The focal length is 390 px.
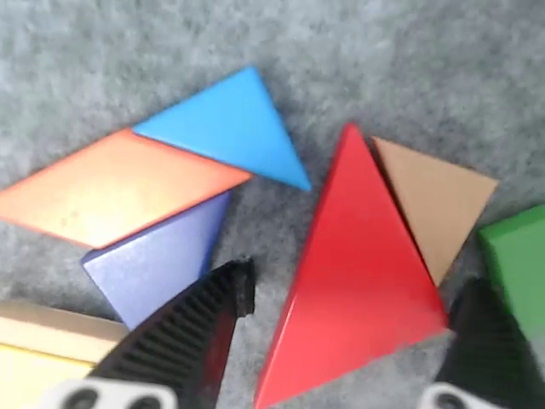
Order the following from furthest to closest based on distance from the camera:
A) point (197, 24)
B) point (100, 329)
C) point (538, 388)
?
1. point (100, 329)
2. point (197, 24)
3. point (538, 388)

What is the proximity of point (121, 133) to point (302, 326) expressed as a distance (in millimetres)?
74

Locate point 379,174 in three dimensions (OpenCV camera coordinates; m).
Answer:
(0.029, -0.007, 0.100)

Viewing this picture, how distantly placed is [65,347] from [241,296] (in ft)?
0.188

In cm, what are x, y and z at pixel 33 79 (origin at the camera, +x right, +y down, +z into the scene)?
(-6.2, -3.2, 10.3)

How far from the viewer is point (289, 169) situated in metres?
0.102

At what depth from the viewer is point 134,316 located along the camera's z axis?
11.5 cm

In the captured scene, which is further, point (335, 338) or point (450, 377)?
point (335, 338)

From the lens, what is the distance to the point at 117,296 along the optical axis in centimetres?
11.3

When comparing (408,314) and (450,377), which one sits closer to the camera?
(450,377)

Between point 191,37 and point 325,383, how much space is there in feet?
0.355

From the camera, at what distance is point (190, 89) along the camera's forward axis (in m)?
0.103

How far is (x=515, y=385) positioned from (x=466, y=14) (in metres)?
0.086

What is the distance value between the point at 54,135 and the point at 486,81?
0.117 m

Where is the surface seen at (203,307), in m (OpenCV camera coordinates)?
(-0.016, 0.027, 0.099)

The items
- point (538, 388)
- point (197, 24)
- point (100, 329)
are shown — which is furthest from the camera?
point (100, 329)

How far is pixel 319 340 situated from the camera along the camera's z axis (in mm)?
116

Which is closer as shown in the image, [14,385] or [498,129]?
[498,129]

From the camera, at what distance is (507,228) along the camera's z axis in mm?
106

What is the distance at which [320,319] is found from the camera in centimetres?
11.3

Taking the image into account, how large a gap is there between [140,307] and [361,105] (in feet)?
0.280

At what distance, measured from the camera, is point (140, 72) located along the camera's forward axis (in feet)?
0.335

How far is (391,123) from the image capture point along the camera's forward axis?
10.6cm
